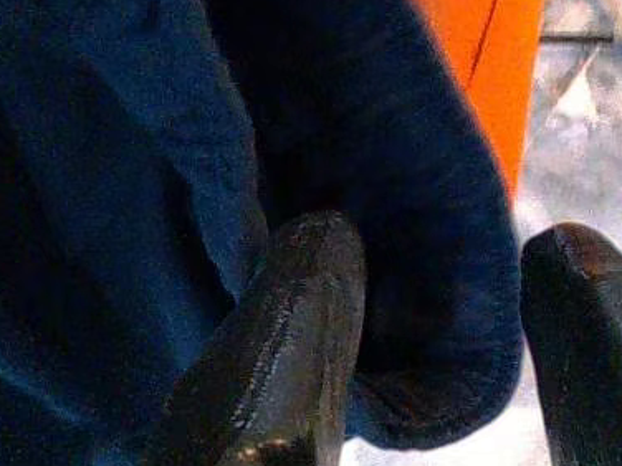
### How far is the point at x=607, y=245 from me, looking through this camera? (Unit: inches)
3.3 inches.

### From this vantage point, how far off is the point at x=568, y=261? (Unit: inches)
3.1 inches.

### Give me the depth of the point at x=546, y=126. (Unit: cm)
97.4 centimetres.

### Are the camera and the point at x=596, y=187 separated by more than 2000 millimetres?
Nope.

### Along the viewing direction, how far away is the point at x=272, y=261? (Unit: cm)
8.2 centimetres.

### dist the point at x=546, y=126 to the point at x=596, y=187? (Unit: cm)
13.1 centimetres.

